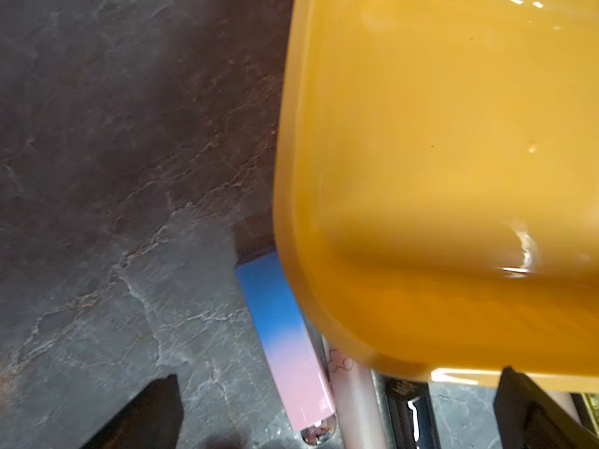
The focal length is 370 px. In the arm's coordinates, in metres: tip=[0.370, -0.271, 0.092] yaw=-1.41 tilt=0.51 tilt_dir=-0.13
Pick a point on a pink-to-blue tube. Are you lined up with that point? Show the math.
Pink-to-blue tube: at (286, 342)
Spot straight below the gripper: (312, 303)
Error right in the image: about -0.013 m
Error up in the image: about -0.010 m
Image right, in the arm's axes = (cos(yaw), sin(yaw)) = (cos(-1.41), sin(-1.41)) = (0.160, -0.987)
Image up, in the arm's axes = (-sin(yaw), cos(yaw)) = (0.987, 0.160)
Move = error right * image right + error up * image up = -0.013 * (0.160, -0.987) + (-0.010) * (0.987, 0.160) = (-0.012, 0.011) m
Goal = tip + move = (0.370, -0.271) + (-0.012, 0.011) = (0.358, -0.260) m
Distance to move = sqrt((-0.012)^2 + 0.011^2) = 0.016 m
Lined up (within 0.02 m)? 0.016 < 0.02, so yes
